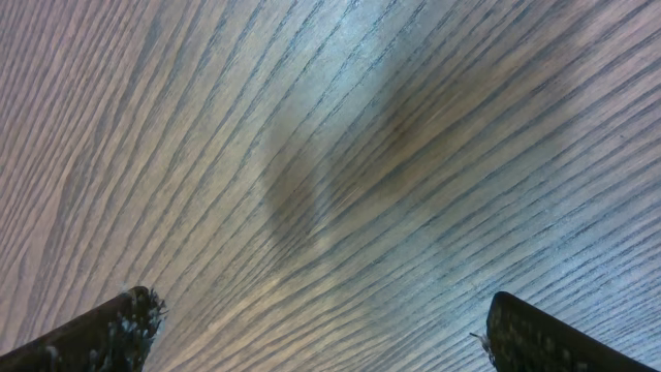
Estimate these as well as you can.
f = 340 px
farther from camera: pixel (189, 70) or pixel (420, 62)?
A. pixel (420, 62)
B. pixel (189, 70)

B

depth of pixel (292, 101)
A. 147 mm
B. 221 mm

A

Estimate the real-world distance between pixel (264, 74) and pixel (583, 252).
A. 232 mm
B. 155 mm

B

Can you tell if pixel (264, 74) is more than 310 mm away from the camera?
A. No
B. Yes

A

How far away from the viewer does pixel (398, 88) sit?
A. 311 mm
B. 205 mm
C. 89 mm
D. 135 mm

D

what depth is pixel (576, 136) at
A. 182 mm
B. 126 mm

B

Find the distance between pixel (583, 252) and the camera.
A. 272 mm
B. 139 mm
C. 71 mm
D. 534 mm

B

